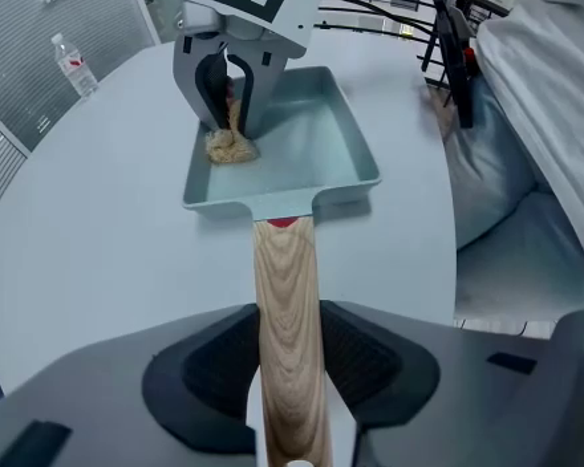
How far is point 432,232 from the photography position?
156 mm

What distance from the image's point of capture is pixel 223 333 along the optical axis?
0.074 m

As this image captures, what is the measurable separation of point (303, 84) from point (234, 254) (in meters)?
0.224

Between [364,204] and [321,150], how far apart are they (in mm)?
74

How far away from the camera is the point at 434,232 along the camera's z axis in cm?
15.6

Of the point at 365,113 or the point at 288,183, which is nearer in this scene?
the point at 288,183

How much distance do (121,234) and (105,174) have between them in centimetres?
11.9

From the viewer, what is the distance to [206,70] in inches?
5.36

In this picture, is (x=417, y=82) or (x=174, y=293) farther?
(x=417, y=82)

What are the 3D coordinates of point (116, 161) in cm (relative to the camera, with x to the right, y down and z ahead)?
(-25.0, -9.5, 21.5)

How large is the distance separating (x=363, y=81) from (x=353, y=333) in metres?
0.333

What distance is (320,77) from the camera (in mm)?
207

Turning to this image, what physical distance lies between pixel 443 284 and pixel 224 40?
0.848 ft

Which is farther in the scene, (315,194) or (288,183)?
(288,183)

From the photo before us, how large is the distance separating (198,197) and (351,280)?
14.5 cm

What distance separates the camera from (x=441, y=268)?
144mm

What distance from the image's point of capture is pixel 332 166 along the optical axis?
18.5 cm

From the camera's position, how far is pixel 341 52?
0.287 meters

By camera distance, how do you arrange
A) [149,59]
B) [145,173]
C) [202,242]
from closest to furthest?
[202,242] < [145,173] < [149,59]

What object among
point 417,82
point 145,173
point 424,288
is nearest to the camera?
point 424,288

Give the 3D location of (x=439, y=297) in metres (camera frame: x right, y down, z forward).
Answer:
(0.115, 0.053, 0.135)

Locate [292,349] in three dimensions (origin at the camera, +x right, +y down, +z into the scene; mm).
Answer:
(0, 63, 102)

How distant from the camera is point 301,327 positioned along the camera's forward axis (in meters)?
0.104
